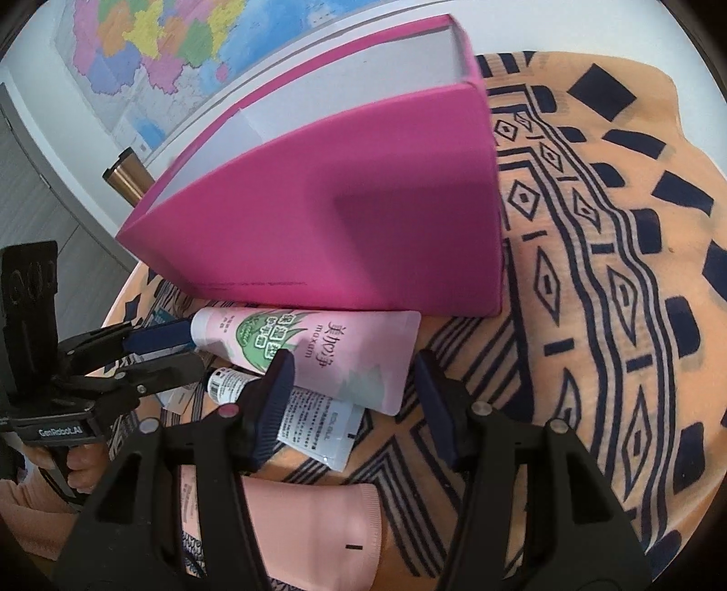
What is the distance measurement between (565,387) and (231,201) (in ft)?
0.50

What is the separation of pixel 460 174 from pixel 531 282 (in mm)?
85

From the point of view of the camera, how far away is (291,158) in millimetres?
73

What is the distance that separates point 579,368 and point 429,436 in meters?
0.07

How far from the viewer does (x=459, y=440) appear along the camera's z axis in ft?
0.21

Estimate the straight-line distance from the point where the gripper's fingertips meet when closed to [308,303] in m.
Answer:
0.05

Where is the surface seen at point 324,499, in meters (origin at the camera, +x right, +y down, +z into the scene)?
(-0.012, 0.091, 0.093)

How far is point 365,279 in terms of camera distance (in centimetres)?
12.2

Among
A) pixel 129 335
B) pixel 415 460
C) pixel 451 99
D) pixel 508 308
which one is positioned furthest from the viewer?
pixel 129 335

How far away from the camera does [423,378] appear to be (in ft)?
0.33

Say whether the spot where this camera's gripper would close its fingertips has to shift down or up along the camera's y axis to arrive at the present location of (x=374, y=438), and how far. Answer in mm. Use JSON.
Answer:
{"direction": "down", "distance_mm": 30}

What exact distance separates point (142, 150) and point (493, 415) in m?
0.81

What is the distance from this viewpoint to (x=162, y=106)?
1.216 ft

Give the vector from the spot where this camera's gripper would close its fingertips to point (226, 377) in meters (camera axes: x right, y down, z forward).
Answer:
(-0.072, 0.015, 0.011)

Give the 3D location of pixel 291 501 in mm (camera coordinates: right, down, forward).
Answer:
(-27, 95, 94)

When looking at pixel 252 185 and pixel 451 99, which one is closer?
pixel 451 99

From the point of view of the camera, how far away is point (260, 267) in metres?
0.14

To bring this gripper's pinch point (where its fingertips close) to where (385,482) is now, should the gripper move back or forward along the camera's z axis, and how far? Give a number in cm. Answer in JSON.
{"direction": "back", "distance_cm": 3.4}

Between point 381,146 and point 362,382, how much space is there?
0.304ft

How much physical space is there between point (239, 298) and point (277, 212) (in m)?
0.13

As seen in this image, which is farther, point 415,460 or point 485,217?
point 415,460

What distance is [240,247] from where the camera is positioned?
0.421ft

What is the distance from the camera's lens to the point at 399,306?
0.14m

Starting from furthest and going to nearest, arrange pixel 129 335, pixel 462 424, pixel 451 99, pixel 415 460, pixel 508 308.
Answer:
pixel 129 335 > pixel 508 308 > pixel 415 460 > pixel 462 424 > pixel 451 99

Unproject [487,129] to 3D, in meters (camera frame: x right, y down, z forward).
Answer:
(0.030, -0.034, 0.050)

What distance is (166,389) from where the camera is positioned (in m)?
0.12

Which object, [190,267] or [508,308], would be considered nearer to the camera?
[508,308]
